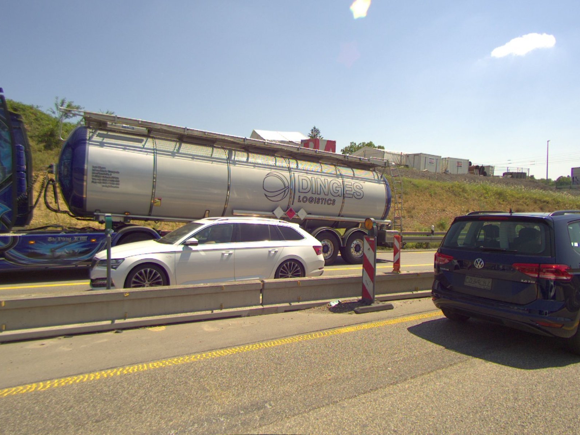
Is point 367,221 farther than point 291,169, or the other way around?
point 367,221

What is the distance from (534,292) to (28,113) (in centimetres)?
945

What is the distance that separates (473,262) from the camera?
3933 mm

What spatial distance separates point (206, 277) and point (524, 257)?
4.89m

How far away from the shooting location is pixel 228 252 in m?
6.75

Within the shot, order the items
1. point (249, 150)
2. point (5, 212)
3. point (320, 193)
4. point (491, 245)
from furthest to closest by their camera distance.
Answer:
1. point (320, 193)
2. point (249, 150)
3. point (5, 212)
4. point (491, 245)

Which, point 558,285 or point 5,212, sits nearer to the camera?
point 558,285

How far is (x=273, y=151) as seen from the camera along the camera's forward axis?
1144cm

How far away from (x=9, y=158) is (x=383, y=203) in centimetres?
1090

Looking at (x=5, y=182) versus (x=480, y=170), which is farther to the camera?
(x=480, y=170)

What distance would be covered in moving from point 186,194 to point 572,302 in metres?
8.10

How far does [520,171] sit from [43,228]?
75388 millimetres

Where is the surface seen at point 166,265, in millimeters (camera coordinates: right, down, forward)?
(-2189, 816, 6183)

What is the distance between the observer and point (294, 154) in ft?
38.9

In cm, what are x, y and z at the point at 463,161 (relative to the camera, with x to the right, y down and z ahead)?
(2808, -883, 5986)

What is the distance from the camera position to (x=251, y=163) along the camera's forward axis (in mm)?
10393

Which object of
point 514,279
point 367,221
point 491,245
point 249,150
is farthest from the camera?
point 367,221

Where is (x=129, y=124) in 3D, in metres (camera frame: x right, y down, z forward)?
(-4.08, -2.26, 8.85)

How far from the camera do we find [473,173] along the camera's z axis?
57212 millimetres

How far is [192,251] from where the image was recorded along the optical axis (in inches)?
254

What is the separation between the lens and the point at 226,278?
6.75 m

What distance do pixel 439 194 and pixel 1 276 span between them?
31.8 m

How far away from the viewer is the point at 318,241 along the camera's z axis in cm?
790
